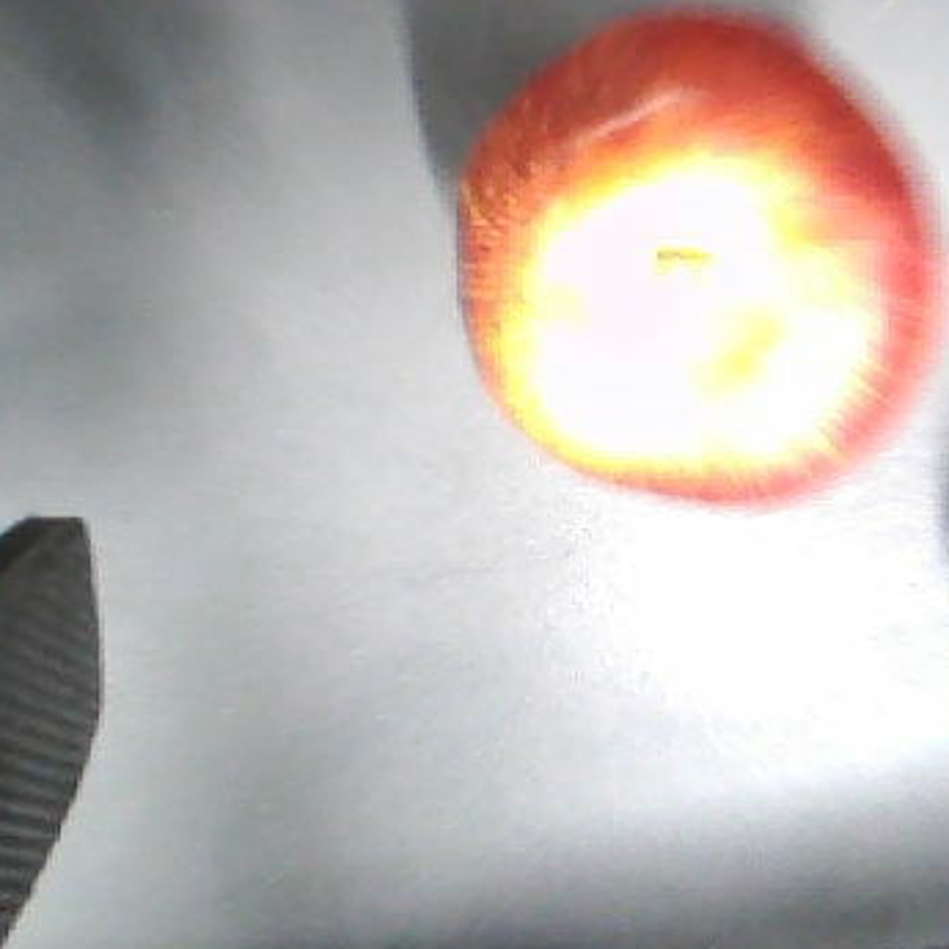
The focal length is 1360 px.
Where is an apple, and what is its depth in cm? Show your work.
Position in the image: (697, 262)
Opposite edges: (700, 12), (700, 499)
Span in the image = 499 - 12 = 487 px
True span ~ 6.7 cm
Distance from the camera = focal length * true span / span in the image = 1360 * 6.7 / 487 = 18.7 cm
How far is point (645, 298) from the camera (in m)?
0.178
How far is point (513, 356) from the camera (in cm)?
18.3
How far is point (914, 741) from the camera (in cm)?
28.3
